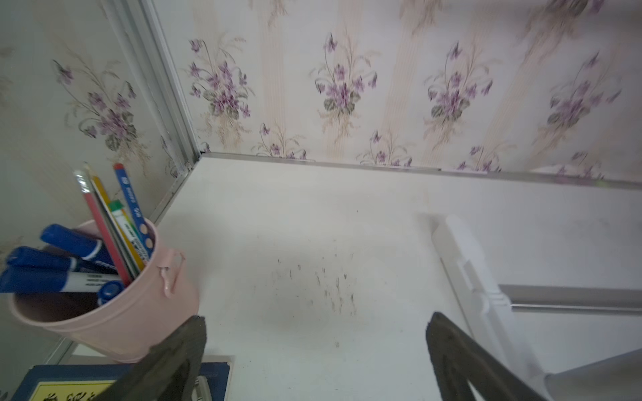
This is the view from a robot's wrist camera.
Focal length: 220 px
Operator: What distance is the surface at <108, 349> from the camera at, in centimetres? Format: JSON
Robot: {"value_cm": 19.2}
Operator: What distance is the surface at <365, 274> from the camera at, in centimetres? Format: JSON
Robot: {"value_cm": 30.5}
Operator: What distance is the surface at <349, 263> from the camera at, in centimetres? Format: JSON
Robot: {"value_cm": 31.7}
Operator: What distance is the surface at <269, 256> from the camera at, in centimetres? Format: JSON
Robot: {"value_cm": 31.7}
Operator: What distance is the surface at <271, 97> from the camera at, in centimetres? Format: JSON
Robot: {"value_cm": 41.4}
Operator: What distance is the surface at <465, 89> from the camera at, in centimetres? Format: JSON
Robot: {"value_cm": 41.3}
